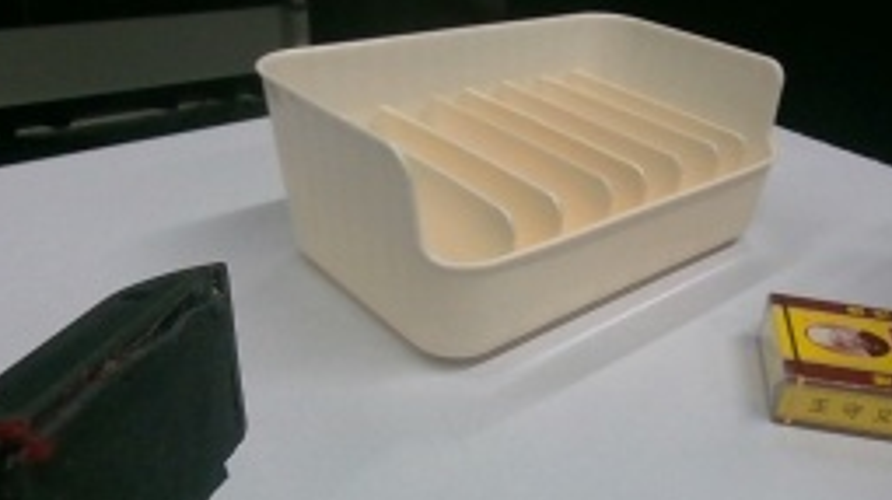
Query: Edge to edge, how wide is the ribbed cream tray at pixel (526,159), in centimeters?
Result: around 24.1 centimeters
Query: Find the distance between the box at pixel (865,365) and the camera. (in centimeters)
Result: around 28.4 centimeters
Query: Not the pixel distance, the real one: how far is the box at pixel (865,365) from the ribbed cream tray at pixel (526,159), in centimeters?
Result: around 16.4 centimeters
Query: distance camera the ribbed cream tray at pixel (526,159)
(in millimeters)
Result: around 341 millimeters
